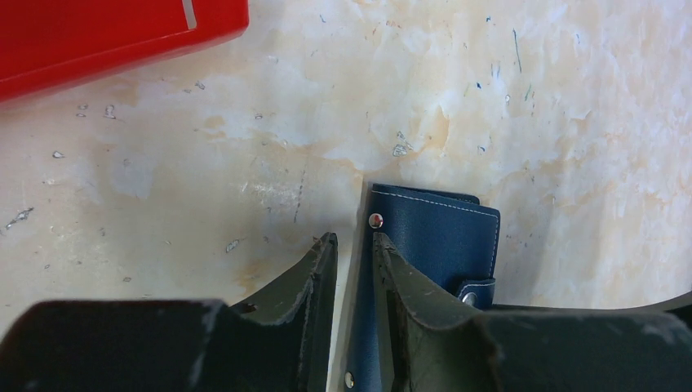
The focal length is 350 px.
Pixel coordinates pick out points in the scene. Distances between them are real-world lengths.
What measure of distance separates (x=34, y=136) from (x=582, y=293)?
1.113 feet

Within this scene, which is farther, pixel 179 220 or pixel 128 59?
pixel 179 220

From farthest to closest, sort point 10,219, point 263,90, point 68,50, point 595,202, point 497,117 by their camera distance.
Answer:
point 595,202, point 497,117, point 263,90, point 10,219, point 68,50

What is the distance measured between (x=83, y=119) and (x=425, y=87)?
0.450 ft

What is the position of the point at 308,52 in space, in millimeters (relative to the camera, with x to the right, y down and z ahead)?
(-17, -57, 139)

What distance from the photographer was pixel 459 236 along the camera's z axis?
17.6cm

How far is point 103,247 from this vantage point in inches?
4.38

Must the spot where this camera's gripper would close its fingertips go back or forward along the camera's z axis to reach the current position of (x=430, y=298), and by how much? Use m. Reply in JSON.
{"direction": "back", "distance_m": 0.062}

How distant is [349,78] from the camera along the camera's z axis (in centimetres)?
14.9

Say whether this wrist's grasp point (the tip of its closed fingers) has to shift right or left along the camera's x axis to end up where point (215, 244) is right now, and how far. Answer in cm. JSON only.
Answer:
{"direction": "left", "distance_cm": 5.0}

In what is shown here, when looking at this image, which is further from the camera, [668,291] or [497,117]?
[668,291]

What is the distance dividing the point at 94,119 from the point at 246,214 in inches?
2.21

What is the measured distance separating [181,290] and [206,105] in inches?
2.59

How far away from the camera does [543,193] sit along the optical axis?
232 millimetres

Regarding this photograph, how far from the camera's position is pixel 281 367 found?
64mm

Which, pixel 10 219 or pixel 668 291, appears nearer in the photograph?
pixel 10 219

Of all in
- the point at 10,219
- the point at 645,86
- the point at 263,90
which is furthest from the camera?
the point at 645,86

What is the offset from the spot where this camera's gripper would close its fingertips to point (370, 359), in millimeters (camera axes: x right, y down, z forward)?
(9, 54, 8)

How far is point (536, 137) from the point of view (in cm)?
22.1

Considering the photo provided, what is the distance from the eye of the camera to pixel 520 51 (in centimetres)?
20.4

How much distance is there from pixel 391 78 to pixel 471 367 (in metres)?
0.137

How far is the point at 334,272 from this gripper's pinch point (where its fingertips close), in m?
0.015

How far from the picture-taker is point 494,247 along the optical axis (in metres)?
0.200

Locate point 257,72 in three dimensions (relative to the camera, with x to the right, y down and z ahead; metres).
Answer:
(-0.035, -0.046, 0.130)

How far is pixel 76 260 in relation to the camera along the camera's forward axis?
0.108 m

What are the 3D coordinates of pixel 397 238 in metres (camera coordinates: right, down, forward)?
(0.021, 0.019, 0.161)

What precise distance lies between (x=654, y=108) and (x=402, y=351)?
1.158 feet
